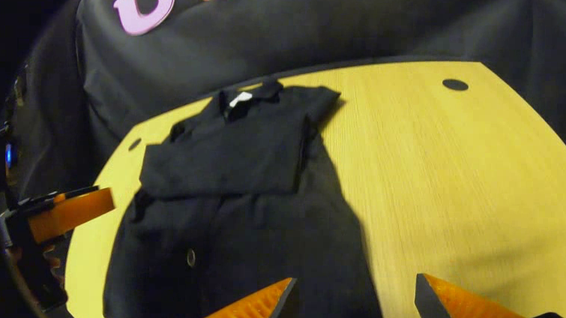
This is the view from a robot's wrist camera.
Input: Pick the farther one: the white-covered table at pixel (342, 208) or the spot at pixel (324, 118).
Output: no white-covered table in view
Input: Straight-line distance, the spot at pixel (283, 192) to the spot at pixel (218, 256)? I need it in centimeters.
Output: approximately 9.9 cm
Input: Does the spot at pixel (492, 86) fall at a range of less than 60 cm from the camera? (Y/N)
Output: Y
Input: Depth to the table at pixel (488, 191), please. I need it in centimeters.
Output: approximately 17.6 cm
